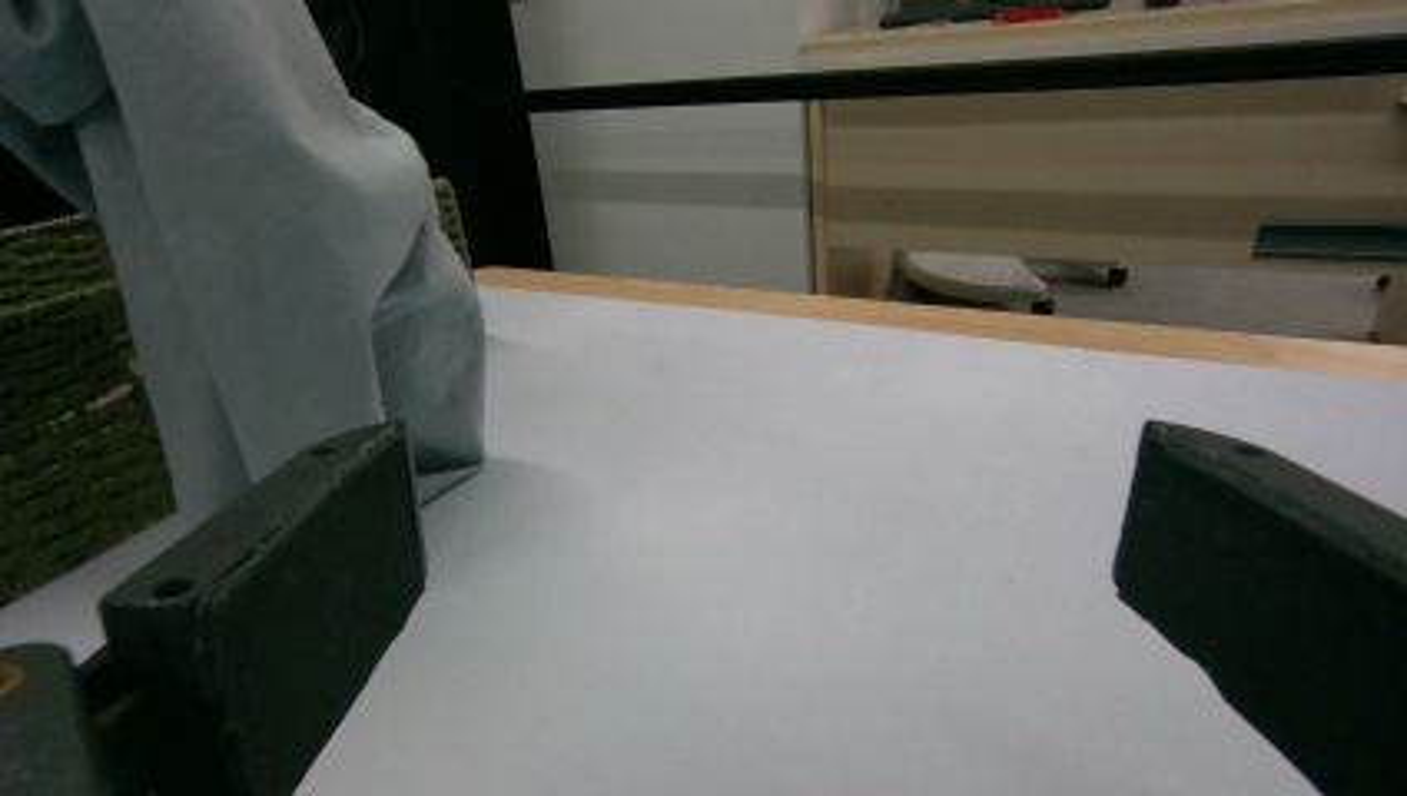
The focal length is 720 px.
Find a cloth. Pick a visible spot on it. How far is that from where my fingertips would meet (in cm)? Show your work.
Where the fingertips would meet: at (759, 439), depth ≈ 11.2 cm
Cloth: at (184, 117), depth ≈ 23.3 cm
Forward = object depth − fingertip depth = 23.3 − 11.2 = 12.1 cm
Right of the fingertips ≈ -17.8 cm
Down from the fingertips ≈ -9.8 cm
Straight-line distance = √(forward² + right² + down²) = √(12.1² + (-17.8)² + (-9.8)²) = 23.6 cm
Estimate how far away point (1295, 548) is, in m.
0.071
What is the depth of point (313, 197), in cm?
25.1
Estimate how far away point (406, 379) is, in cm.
33.2
